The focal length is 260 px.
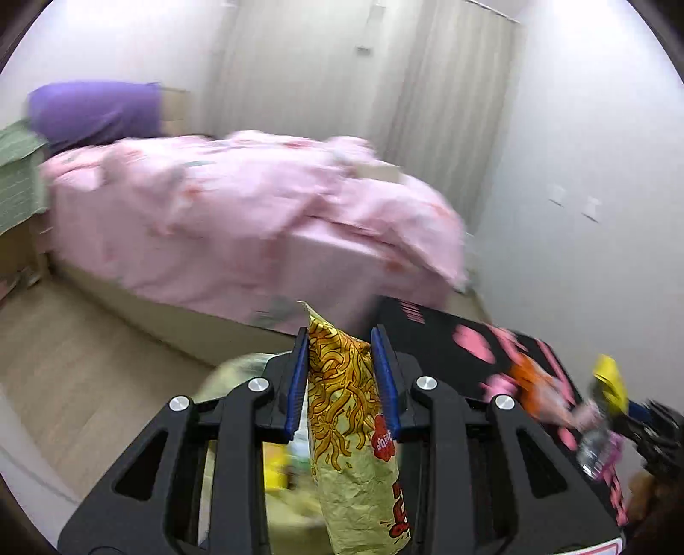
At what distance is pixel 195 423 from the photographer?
6.1 cm

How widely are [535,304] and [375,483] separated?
55.63 inches

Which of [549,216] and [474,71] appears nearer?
[549,216]

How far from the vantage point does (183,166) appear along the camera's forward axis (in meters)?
0.437

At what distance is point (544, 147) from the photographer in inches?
43.71

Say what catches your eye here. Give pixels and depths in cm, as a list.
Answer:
- yellow noodle snack bag [351,410]: 9.7 cm

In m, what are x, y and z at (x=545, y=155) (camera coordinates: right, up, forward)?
(1.257, 0.712, 1.100)

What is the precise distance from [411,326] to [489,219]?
1.845m

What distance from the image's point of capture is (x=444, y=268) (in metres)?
0.463

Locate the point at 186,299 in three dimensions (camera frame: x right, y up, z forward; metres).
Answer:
(-0.424, -0.074, 0.640)

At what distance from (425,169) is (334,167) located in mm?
1731

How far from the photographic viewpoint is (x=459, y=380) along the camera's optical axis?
341 millimetres

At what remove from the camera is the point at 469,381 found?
1.126ft

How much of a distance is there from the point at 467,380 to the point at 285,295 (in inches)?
16.20

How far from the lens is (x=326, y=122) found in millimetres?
1991

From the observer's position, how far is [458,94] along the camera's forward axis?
1.679 m

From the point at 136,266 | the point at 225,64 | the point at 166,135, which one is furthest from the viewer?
the point at 225,64
